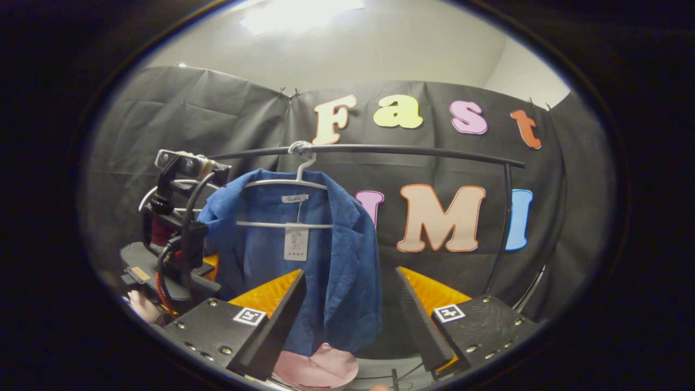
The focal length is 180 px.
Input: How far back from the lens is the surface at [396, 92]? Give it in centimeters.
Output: 75.4 cm
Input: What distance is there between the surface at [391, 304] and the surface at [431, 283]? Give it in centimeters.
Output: 74.4 cm
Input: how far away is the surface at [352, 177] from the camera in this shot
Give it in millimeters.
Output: 777 mm
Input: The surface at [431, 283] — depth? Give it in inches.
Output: 4.1 in
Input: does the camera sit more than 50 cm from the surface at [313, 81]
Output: yep
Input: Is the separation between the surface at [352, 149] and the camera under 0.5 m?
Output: yep
